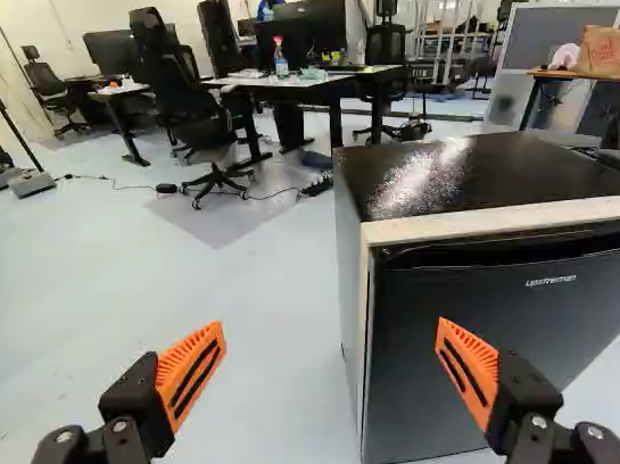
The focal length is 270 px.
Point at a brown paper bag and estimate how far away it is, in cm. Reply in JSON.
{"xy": [604, 52], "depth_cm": 191.1}
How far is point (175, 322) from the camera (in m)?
1.295
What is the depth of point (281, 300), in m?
1.354
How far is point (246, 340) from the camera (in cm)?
118.5
